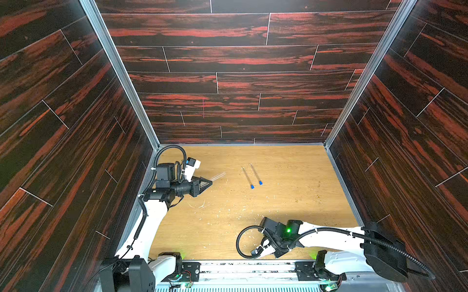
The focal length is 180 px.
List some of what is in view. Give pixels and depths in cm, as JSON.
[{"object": "clear test tube", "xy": [242, 168], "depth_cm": 108.2}, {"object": "clear glass test tube", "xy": [250, 165], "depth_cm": 110.1}]
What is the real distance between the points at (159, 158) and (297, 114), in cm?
89.2
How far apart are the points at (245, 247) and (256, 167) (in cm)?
47.0
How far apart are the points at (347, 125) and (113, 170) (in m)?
1.265
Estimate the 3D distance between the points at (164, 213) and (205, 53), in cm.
69.8
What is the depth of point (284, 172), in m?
1.097
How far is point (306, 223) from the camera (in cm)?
57.9
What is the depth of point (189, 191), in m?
0.685
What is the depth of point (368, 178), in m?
0.880
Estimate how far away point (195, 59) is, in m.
0.813
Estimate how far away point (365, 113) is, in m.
0.896
